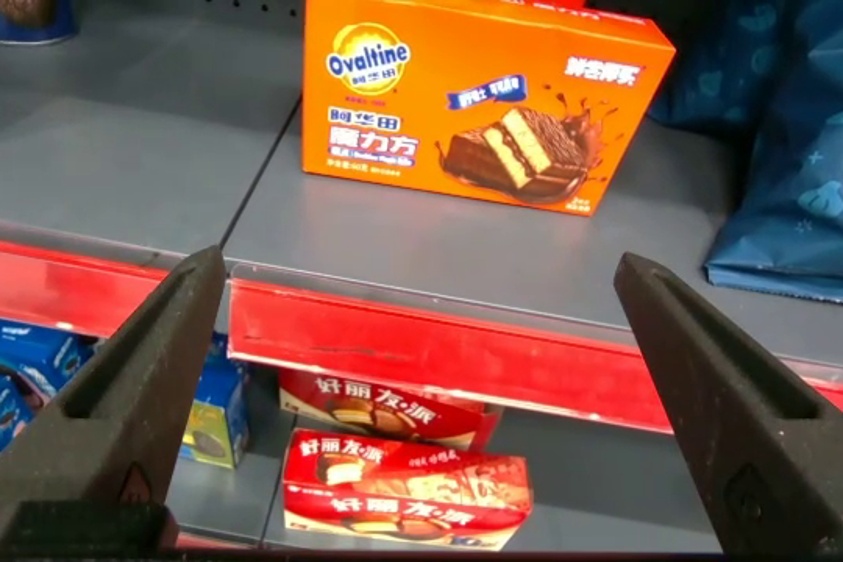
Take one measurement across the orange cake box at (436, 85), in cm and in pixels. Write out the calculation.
Physical span ≈ 17.8 cm
Edges: (304, 65), (640, 118)
Span in the image = √((640 - 304)² + (118 - 65)²) = 340 px
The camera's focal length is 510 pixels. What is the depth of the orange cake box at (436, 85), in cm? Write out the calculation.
Distance from the camera = focal length · physical span / span in the image = 510 · 17.8 / 340 = 26.7 cm
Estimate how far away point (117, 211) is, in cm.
26.8
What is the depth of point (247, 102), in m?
0.365
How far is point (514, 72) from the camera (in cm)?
25.7
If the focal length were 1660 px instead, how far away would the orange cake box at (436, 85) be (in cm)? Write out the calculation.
Distance from the camera = focal length · physical span / span in the image = 1660 · 17.8 / 340 = 86.9 cm
